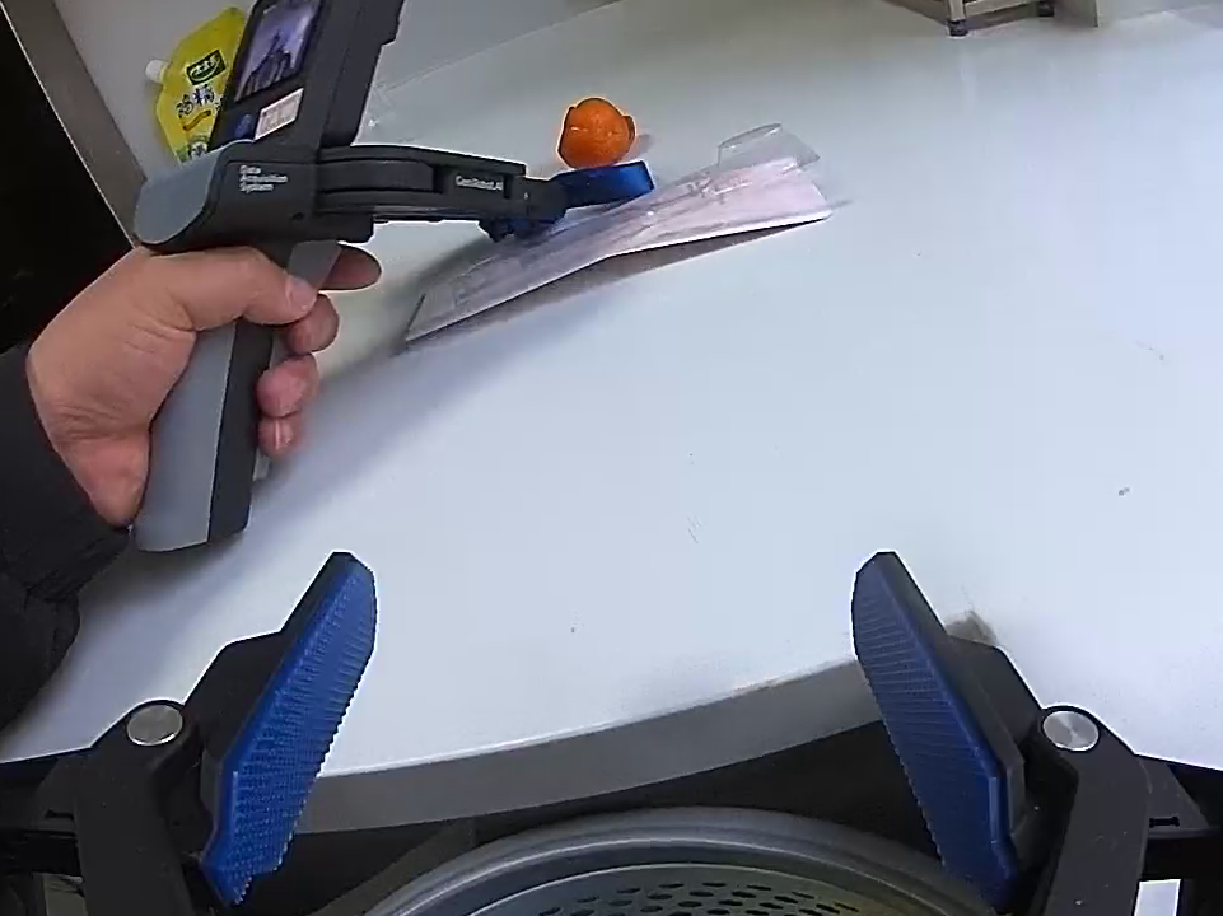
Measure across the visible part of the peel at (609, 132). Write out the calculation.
Physical size ≈ 4.2 cm
Edges: (559, 132), (638, 132)
Size in the image = 638 - 559 = 79 px
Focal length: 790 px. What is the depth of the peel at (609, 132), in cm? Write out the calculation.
Depth = focal length × physical size / size in the image = 790 × 4.2 / 79 = 42.0 cm
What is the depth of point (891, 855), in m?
0.168
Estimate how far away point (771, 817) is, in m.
0.191
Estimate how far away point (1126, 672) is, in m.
0.126
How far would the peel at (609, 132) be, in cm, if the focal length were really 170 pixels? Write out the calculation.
Depth = focal length × physical size / size in the image = 170 × 4.2 / 79 = 9.0 cm
